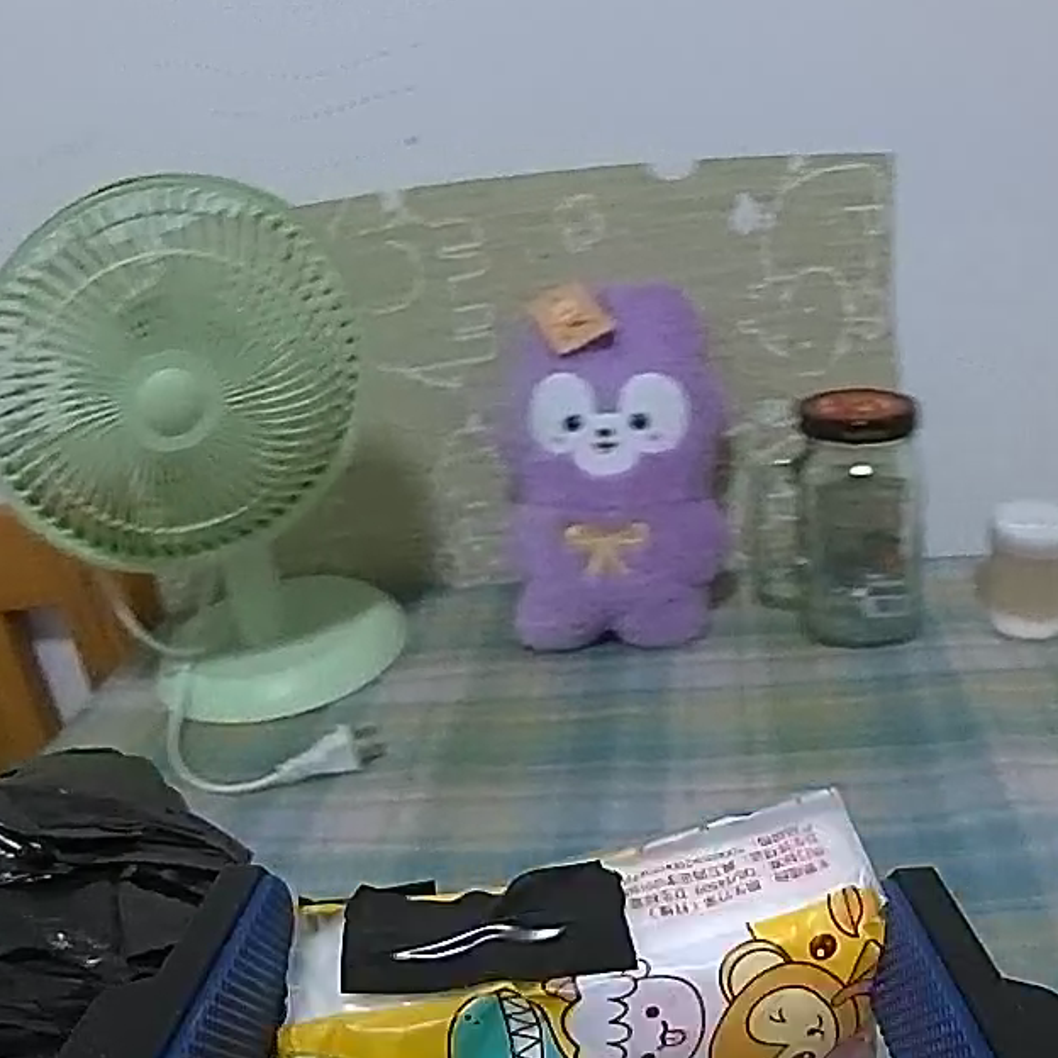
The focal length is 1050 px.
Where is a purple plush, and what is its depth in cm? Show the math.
Pixel: (609, 441)
Endpoints: (609, 286), (623, 639)
Apparent size = √((623 - 609)² + (639 - 286)²) = 353 px
Physical size ≈ 21.7 cm
Distance from the camera = focal length · physical size / apparent size = 1050 · 21.7 / 353 = 64.5 cm
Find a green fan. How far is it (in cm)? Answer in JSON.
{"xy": [167, 341], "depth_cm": 47.3}
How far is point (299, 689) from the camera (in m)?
0.61
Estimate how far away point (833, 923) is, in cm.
10.9
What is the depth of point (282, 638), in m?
0.65
